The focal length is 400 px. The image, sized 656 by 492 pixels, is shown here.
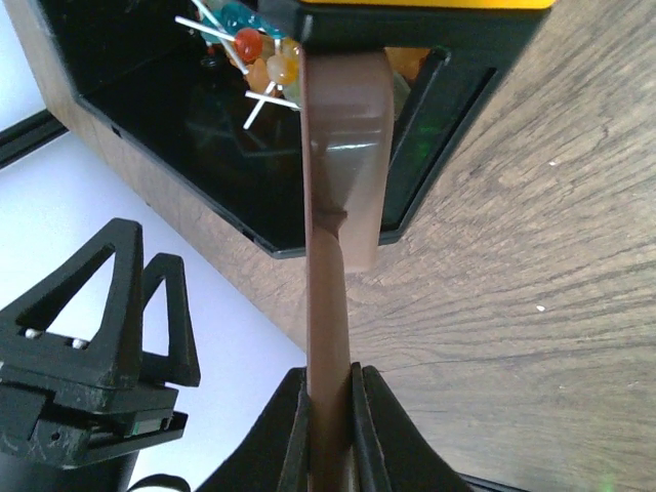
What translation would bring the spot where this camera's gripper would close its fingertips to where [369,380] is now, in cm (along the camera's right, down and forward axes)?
(0.7, -0.7, -1.3)

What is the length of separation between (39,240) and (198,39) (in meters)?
0.44

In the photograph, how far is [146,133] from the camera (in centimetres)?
20.0

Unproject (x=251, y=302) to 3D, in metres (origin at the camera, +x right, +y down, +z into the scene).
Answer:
(-0.102, 0.078, 0.547)

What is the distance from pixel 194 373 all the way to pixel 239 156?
12.6cm

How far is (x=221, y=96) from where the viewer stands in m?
0.22

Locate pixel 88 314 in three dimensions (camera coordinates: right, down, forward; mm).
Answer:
(-312, 90, 521)

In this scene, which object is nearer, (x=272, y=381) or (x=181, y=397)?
(x=181, y=397)

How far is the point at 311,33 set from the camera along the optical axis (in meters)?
0.09

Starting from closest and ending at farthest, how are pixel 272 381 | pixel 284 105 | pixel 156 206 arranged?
1. pixel 284 105
2. pixel 156 206
3. pixel 272 381

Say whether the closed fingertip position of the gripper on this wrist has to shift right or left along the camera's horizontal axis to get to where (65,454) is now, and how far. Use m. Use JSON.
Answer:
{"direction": "left", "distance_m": 0.094}

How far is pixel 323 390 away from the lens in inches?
3.04

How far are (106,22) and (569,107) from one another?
203 mm

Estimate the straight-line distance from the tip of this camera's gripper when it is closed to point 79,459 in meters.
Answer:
0.11

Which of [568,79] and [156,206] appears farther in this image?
[156,206]

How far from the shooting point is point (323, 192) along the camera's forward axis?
0.352 feet

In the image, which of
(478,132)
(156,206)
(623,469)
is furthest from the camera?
(156,206)

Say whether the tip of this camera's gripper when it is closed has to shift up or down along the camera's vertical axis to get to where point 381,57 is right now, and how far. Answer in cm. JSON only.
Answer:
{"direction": "up", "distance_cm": 7.8}

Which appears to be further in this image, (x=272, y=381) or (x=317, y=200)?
(x=272, y=381)

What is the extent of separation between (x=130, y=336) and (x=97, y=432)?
3.7 centimetres

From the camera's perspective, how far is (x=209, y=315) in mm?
569

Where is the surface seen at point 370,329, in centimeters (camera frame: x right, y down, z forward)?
(4.1, 7.7, 36.9)

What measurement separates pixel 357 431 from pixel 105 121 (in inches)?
7.96

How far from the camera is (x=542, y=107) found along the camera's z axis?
0.481 feet

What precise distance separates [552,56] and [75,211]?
1.977 ft

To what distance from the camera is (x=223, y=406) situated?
54.0 centimetres

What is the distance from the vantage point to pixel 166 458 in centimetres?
49.8
